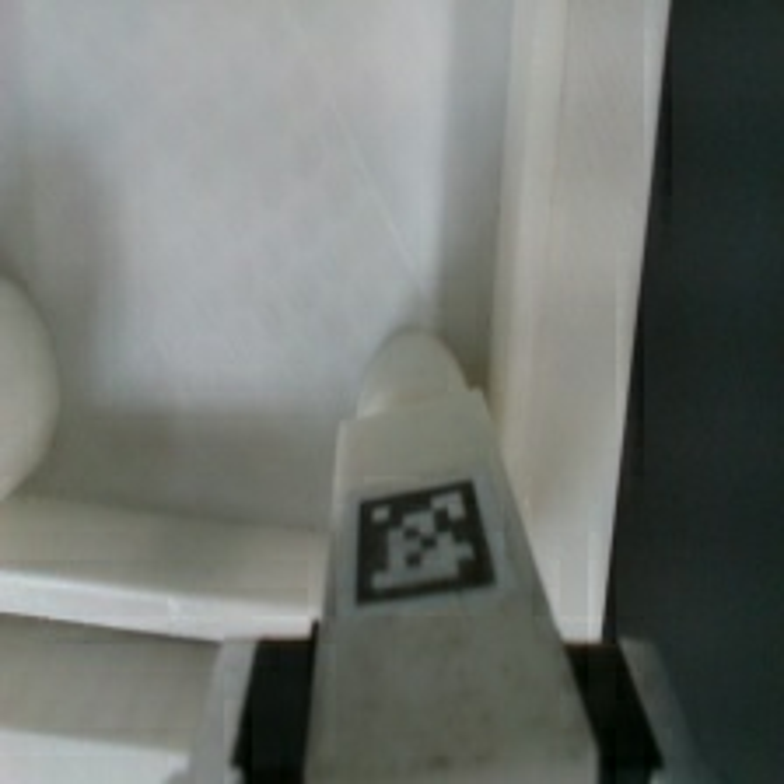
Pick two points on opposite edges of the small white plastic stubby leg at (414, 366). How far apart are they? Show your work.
Real size ≈ 2.2 cm
Endpoints: (367, 380), (451, 356)
Size in pixels = √((451 - 367)² + (380 - 356)²) = 87 px
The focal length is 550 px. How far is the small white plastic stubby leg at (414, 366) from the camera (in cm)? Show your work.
Distance from the camera = focal length · real size / size in pixels = 550 · 2.2 / 87 = 13.9 cm
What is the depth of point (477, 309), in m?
0.148
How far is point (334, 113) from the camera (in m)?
0.141
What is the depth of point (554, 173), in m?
0.118
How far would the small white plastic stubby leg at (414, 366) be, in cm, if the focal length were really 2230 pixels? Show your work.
Distance from the camera = focal length · real size / size in pixels = 2230 · 2.2 / 87 = 56.4 cm
